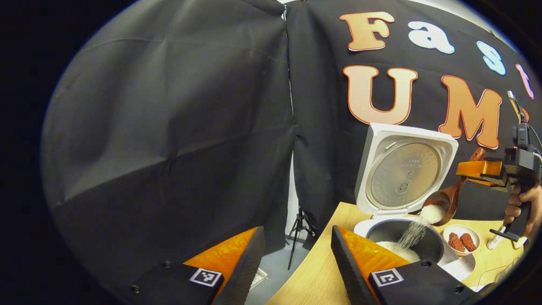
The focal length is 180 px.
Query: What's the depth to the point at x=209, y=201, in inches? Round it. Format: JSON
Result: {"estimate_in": 21}
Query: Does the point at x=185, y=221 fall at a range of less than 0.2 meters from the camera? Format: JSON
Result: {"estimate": false}
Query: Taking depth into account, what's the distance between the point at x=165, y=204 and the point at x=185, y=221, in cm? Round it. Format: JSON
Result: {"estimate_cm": 10}
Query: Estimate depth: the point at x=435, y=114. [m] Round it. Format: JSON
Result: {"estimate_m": 0.44}
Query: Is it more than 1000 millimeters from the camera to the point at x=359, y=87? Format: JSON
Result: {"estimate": false}
